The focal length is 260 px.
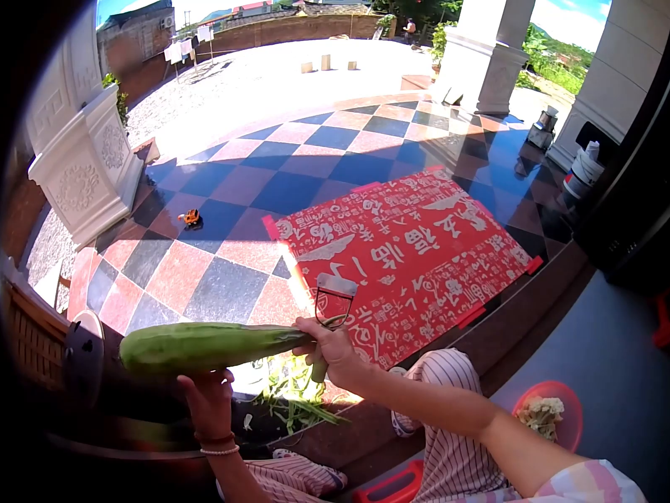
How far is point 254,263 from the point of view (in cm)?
104.3

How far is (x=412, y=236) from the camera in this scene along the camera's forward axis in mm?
1101

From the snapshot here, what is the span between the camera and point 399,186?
1327 millimetres

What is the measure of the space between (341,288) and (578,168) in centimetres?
218.5

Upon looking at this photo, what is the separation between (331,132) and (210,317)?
4.785 ft

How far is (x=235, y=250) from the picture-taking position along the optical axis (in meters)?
1.09

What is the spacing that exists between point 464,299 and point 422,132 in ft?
4.69

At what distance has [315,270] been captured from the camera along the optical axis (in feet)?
3.32

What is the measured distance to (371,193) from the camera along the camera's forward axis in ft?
4.21

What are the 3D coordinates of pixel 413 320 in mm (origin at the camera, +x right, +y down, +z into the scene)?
(274, 248, 868)

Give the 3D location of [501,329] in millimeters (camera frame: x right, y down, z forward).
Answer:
(602, 295, 776)

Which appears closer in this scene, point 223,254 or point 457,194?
point 223,254

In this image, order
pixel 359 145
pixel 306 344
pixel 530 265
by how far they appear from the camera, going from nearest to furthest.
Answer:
pixel 306 344 < pixel 530 265 < pixel 359 145

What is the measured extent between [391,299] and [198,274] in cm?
82.0

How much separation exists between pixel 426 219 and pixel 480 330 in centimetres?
59.3

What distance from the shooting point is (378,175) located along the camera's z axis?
4.544 ft

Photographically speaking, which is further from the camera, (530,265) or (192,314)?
(530,265)

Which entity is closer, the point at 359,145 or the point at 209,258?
the point at 209,258

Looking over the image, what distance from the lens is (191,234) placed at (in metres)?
1.17

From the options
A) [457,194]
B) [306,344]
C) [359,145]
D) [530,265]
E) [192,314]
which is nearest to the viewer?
[306,344]

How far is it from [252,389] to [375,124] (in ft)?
6.26

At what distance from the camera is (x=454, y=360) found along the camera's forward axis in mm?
339

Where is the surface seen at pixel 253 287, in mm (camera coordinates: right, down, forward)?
(-326, 138, 975)
